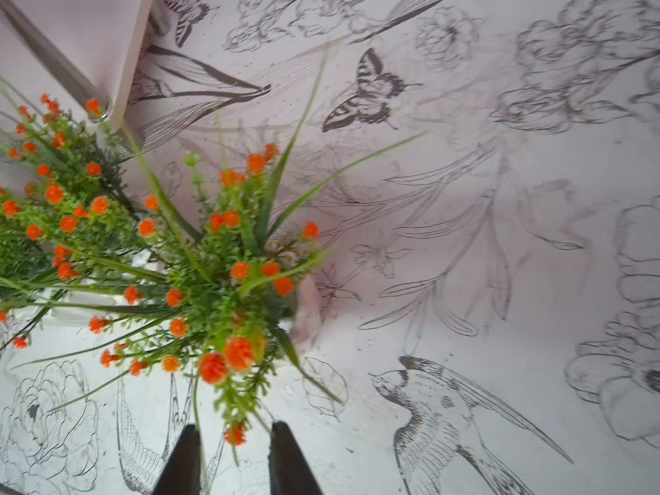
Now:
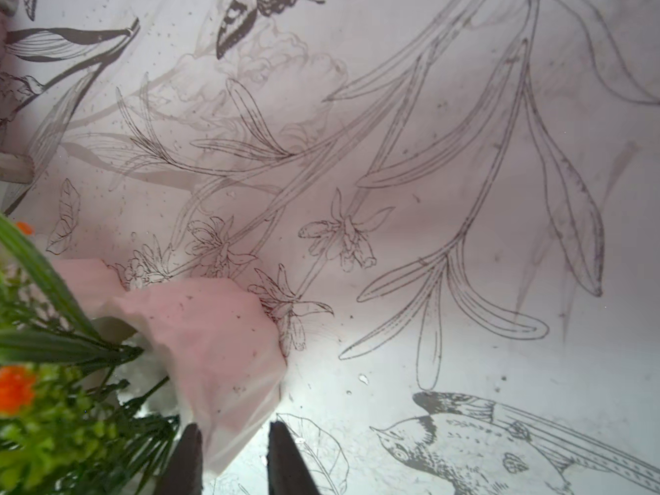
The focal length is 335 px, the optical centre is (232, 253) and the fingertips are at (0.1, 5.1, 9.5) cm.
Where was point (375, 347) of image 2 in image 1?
[382, 325]
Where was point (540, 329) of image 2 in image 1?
[474, 331]
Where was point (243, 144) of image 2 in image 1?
[326, 186]
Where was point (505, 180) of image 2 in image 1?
[472, 252]
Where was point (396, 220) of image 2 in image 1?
[411, 257]
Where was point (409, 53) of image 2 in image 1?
[437, 173]
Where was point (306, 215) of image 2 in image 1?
[358, 239]
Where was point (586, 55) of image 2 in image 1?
[517, 207]
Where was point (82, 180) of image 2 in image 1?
[189, 167]
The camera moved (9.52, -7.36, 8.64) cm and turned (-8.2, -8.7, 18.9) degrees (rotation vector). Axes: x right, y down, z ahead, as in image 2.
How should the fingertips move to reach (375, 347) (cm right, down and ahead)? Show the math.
Same point in image 1: (382, 325)
Lens distortion: small
Without the rotation = (382, 325) rotated by (8.2, 8.7, -18.9) degrees = (454, 216)
Shift in y = 216 - 347 = -131 px
Pixels from centre = 216 - 253 = -37 px
Depth = (focal length · move down - pixels from centre · move ahead) / shift = (335 · (-7.36) - (-37) · 8.64) / (-131) = (-2465.6 - (-319.68)) / (-131) = -2145.92 / (-131) = 16.4 cm
Right of the camera ≈ 7.0 cm
Down from the camera ≈ 4.3 cm
Offset = (right, down, depth) - fingertips = (7.0, 4.3, 16.4) - (0.1, 5.1, 9.5) = (6.9, -0.8, 6.9) cm
Would closing now pinch that exact spot? no
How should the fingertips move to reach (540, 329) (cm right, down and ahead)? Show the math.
Same point in image 1: (474, 331)
Lens distortion: small
Without the rotation = (474, 331) rotated by (8.2, 8.7, -18.9) degrees = (565, 188)
Shift in y = 188 - 329 = -141 px
Pixels from centre = 188 - 253 = -65 px
Depth = (focal length · move down - pixels from centre · move ahead) / shift = (335 · (-7.36) - (-65) · 8.64) / (-141) = (-2465.6 - (-561.6)) / (-141) = -1904 / (-141) = 13.5 cm
Right of the camera ≈ 12.5 cm
Down from the camera ≈ 2.9 cm
Offset = (right, down, depth) - fingertips = (12.5, 2.9, 13.5) - (0.1, 5.1, 9.5) = (12.4, -2.2, 4.0) cm
Would closing now pinch that exact spot? no
